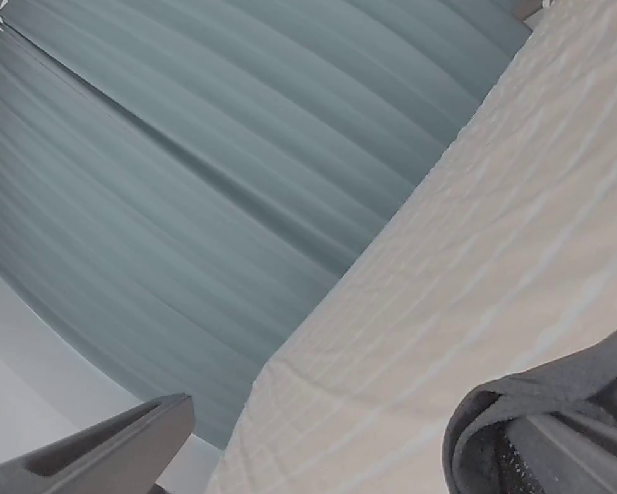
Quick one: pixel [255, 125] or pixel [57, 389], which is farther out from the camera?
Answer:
pixel [57, 389]
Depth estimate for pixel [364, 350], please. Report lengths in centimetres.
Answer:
54.2
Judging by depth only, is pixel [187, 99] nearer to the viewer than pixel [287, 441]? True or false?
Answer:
false
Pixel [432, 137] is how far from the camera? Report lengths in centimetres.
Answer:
115.0
